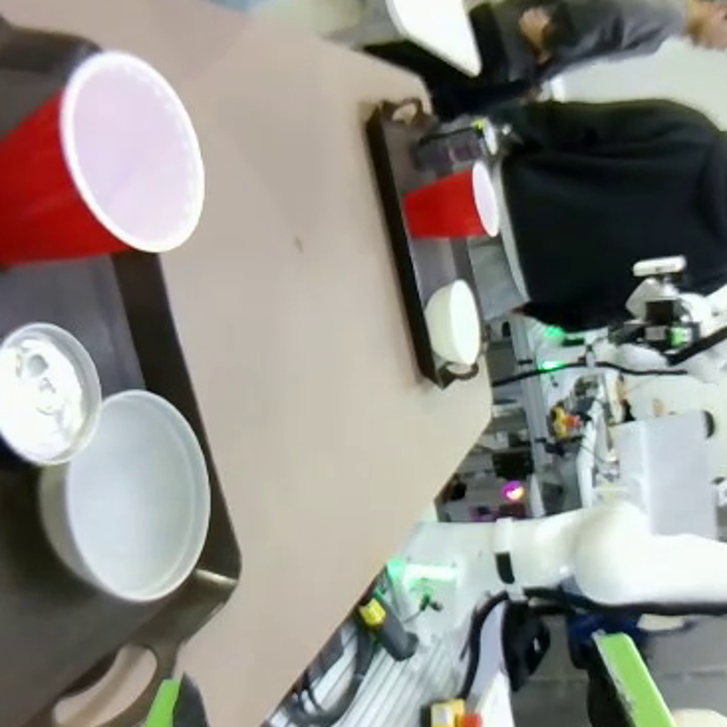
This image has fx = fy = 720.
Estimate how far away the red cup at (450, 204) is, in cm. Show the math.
Physical span ≈ 8.1 cm
Edges: (446, 176), (455, 237)
Span in the image = sqrt((455 - 446)^2 + (237 - 176)^2) = 62 px
Depth = focal length * physical span / span in the image = 720 * 8.1 / 62 = 94.1 cm
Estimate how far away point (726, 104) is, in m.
3.768
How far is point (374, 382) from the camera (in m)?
0.812
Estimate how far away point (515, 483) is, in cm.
290.6
